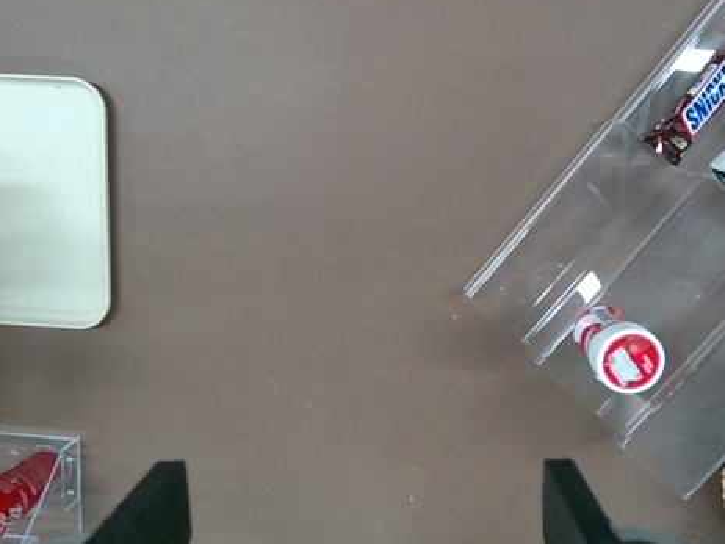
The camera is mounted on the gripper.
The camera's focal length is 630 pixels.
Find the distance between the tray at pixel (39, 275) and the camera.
0.673 metres.
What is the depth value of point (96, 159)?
0.644 metres.
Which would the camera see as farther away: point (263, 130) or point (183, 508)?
Point (263, 130).
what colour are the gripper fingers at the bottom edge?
black / very dark grey
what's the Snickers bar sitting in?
the clear plastic container
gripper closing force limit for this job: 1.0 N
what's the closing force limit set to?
The closing force limit is 1.0 N.
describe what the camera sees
A grey-brown surface with a pale tray on the left, a clear bin holding a Snickers bar and a small white bottle on the right, a red item in another clear container at bottom left, and dark gripper fingers at the bottom edge.
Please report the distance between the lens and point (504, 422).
0.641 metres.
